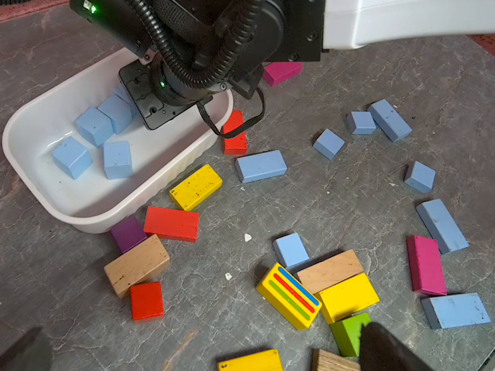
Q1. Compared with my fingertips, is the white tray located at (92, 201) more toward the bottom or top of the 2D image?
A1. top

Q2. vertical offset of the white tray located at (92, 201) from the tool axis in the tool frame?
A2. 4.6 inches down

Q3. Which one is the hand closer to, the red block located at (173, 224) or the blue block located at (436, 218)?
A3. the red block

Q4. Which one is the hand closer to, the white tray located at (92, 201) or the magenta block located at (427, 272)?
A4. the white tray

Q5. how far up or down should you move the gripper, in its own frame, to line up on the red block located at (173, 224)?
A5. 5.1 inches down

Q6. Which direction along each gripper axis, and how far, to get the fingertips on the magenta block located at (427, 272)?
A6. 9.9 inches right / 6.9 inches down / 7.9 inches forward

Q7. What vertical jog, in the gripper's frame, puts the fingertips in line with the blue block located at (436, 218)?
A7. 5.7 inches down

